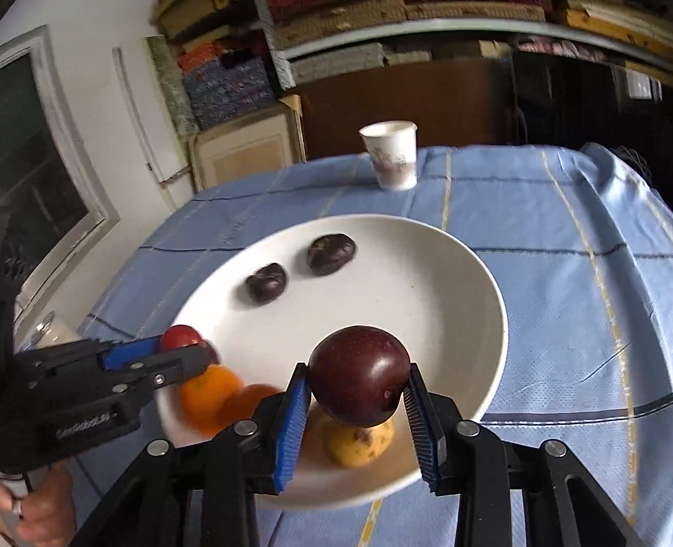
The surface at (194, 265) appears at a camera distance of 0.389 m.
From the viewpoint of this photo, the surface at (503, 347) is 0.143 m away.
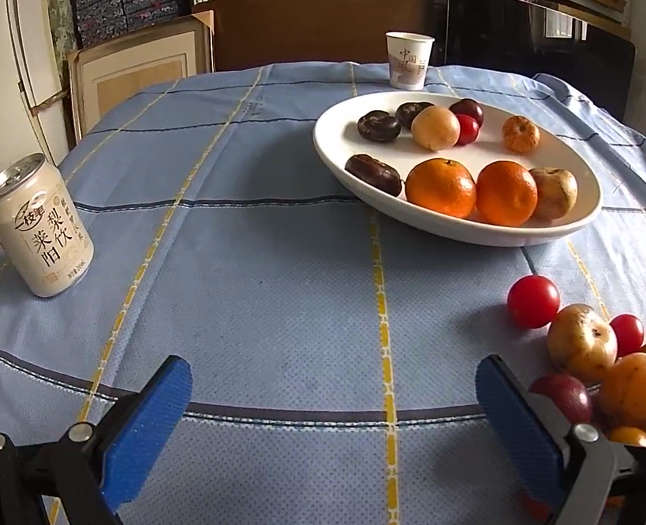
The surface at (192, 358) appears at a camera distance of 0.173 m.
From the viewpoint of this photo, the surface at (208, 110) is 0.427 m away.
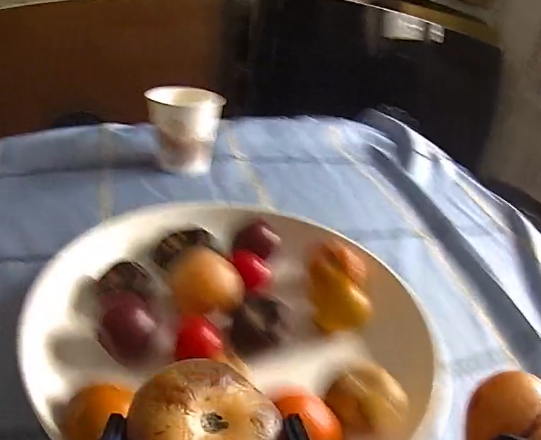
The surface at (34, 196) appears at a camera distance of 0.397 m.
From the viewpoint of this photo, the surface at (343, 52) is 1.266 m away.
